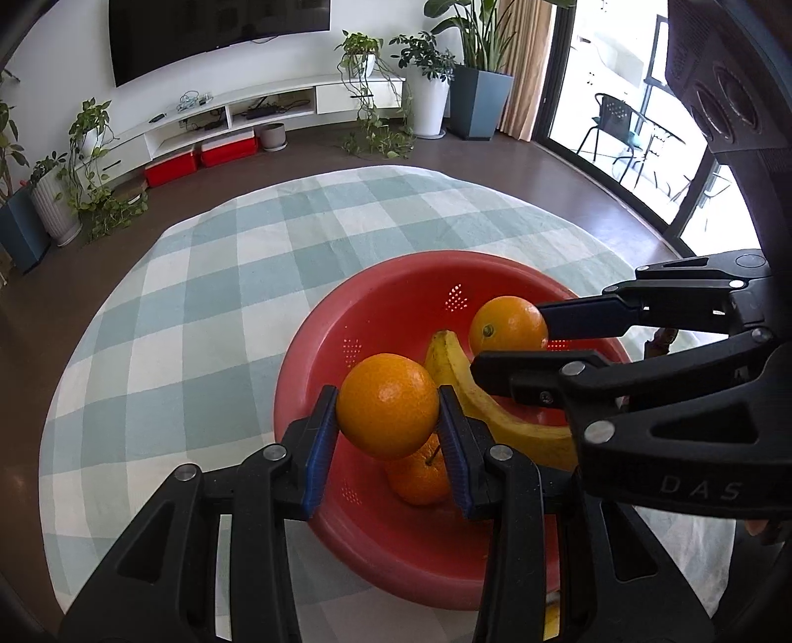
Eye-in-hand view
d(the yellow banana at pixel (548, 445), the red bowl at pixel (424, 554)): 3 inches
